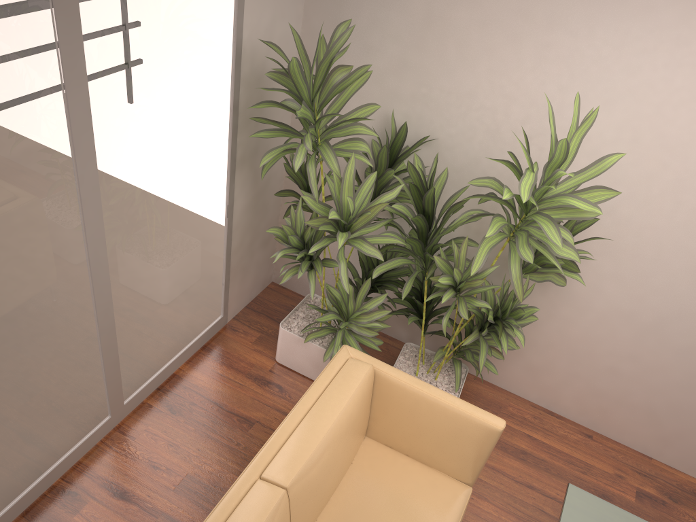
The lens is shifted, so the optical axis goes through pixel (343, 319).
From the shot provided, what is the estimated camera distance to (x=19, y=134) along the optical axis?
1.98 m

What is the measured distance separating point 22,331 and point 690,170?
3045 mm

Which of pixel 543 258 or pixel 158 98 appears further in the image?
pixel 543 258

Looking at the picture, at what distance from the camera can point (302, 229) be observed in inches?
126

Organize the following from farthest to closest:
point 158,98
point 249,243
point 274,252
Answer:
1. point 274,252
2. point 249,243
3. point 158,98

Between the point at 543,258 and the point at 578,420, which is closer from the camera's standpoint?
the point at 543,258

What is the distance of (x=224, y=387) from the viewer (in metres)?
3.67

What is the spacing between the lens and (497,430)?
8.97 ft

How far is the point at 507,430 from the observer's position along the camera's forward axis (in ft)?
12.4

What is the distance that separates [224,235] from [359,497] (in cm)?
170

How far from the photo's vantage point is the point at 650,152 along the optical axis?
9.45 feet

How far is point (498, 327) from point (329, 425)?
1.09m

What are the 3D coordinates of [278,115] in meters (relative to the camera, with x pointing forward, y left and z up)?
(3.51, 0.38, 1.19)

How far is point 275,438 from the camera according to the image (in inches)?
97.5

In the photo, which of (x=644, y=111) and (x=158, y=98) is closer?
(x=158, y=98)

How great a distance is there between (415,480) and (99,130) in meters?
2.06

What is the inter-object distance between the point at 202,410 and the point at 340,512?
46.8 inches

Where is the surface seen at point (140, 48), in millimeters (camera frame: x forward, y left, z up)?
(2302, 779, 1039)

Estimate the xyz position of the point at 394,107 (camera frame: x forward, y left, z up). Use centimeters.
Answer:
(334, -28, 118)

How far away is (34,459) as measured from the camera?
9.13ft

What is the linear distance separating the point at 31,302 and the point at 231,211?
1.37 meters

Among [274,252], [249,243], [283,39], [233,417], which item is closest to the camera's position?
[283,39]

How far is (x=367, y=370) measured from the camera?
2806 mm
